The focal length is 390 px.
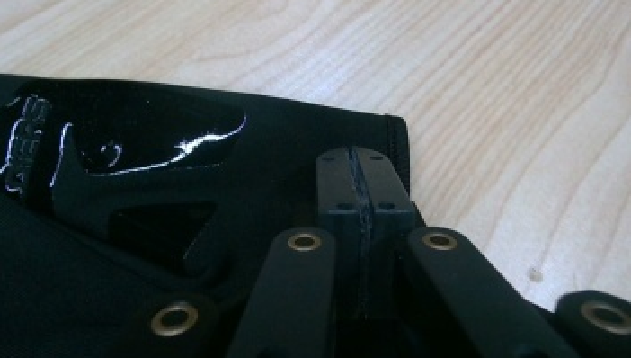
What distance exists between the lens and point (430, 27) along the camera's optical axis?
143 millimetres

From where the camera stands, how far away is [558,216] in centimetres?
11.8

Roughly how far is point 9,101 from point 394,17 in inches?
4.90

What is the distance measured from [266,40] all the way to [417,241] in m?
0.096

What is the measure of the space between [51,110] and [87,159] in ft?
0.062

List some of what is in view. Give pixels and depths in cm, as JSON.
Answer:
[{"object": "black glove", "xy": [76, 241], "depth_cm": 9.8}]

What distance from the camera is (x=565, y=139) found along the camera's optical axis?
127 mm

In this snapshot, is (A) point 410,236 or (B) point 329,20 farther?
(B) point 329,20

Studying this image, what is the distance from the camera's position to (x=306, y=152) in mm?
111

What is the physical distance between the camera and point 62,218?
10.1 centimetres

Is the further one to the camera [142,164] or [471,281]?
[142,164]

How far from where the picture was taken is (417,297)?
0.069 meters

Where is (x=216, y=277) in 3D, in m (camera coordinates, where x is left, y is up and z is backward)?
(0.025, -0.025, -0.098)

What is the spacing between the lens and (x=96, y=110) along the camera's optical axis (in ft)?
0.358

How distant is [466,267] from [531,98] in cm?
9.3

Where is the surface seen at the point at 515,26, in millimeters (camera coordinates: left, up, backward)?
(-74, 56, -143)

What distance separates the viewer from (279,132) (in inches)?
4.43

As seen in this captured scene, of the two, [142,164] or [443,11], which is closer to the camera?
[142,164]
